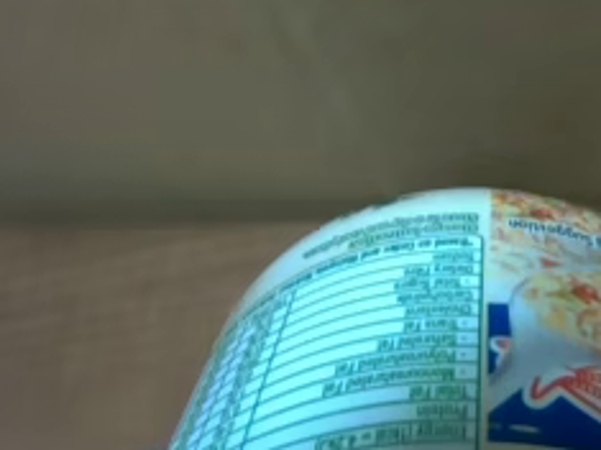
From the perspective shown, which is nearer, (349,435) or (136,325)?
(349,435)

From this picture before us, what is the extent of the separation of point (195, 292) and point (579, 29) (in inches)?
6.81

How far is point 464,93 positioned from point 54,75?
0.426ft

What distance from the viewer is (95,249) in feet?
1.130

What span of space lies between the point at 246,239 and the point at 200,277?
0.84 inches

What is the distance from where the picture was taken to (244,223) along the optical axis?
32.4cm

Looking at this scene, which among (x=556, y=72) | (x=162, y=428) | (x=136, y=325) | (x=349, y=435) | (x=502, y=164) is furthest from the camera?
(x=136, y=325)

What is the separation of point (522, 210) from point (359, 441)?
35mm

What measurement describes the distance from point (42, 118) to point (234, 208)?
7.3 centimetres

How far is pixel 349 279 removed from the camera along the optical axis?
0.084 meters

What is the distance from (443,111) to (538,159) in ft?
0.128

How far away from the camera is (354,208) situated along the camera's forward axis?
1.034 ft

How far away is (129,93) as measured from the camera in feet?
0.929

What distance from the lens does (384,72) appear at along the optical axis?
9.53 inches

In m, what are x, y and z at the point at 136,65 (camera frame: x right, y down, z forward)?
(-0.048, -0.049, 0.266)

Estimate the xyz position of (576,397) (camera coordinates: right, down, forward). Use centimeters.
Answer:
(2.3, 1.4, 6.6)

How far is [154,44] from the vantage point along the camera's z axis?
9.99 inches

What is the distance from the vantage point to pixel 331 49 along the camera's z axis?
9.35 inches

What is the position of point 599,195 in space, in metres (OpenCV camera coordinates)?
(0.104, -0.010, 0.277)

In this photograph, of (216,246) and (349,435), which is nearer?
(349,435)

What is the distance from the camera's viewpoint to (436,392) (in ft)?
0.221

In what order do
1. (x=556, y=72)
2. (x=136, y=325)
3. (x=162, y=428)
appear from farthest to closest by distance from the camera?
(x=136, y=325), (x=162, y=428), (x=556, y=72)

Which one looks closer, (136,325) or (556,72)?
(556,72)
